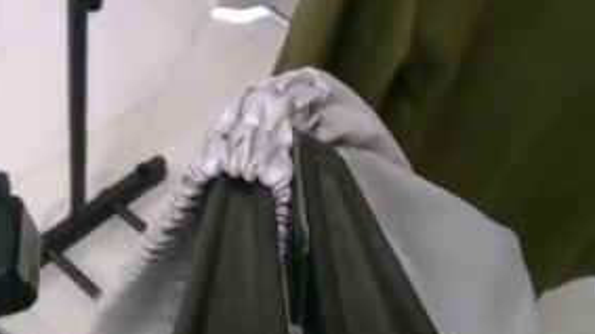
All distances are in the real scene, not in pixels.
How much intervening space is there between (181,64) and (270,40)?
23.2cm

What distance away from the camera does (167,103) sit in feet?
4.461

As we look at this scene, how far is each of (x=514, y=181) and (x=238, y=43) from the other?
100.8 centimetres

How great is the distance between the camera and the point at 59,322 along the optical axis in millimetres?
1006

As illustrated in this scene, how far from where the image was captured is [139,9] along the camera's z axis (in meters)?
1.534

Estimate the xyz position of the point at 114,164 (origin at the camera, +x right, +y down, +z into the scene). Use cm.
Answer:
(-32.9, -0.5, 122.6)

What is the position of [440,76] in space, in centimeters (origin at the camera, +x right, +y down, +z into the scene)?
(10.3, -6.6, 51.4)

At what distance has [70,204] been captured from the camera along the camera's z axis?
1058mm

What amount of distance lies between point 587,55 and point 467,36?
10.1 cm

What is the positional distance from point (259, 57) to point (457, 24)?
1067 mm

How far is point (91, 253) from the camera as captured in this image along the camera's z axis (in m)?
1.096

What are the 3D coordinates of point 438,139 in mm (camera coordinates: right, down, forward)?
(116, -23, 587)

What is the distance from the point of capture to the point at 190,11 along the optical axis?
5.158 ft

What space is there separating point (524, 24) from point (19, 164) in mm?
939

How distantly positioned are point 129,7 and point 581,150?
1.157m

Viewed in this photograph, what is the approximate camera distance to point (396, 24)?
0.475 metres

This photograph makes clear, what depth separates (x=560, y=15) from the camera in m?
0.503

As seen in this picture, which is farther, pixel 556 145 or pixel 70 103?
pixel 70 103

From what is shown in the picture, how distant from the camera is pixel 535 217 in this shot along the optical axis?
0.680 meters
